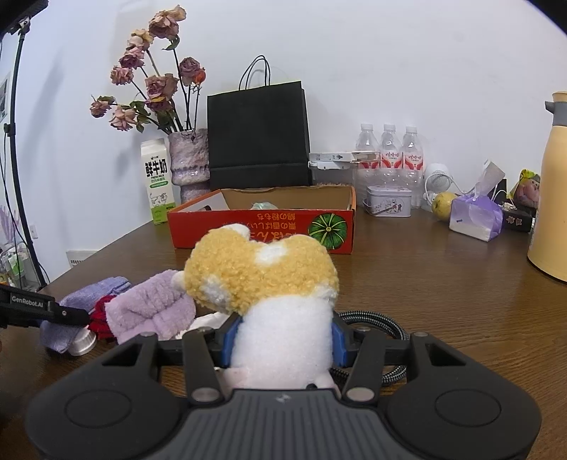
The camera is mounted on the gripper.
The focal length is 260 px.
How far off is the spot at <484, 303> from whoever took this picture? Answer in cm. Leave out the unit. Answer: 24.3
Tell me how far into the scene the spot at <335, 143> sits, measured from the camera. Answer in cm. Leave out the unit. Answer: 65.8
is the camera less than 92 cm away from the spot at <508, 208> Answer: yes
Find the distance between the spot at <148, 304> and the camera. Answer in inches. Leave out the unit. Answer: 7.9
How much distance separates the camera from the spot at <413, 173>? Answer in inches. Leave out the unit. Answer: 23.6
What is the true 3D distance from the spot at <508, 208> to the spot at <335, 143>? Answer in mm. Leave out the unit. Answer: 496
